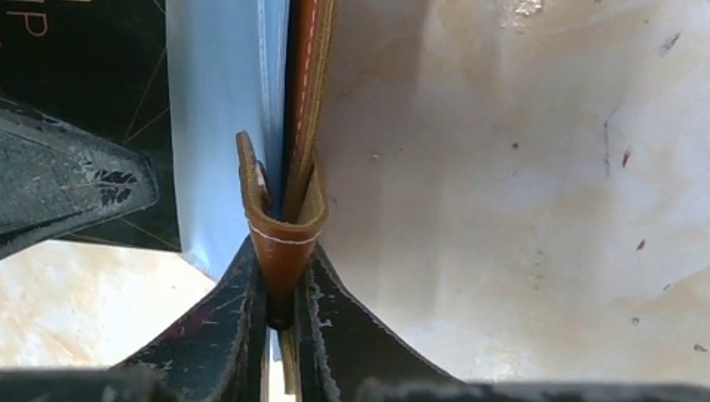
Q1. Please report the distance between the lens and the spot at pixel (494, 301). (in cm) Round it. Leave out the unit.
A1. 16

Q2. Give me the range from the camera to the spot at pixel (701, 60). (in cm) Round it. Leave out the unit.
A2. 12

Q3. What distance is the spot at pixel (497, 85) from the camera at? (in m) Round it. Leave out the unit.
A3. 0.14

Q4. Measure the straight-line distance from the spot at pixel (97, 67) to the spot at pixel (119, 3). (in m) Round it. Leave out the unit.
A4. 0.02

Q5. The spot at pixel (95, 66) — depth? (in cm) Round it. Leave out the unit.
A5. 16

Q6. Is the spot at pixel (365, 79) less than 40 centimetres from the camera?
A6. yes

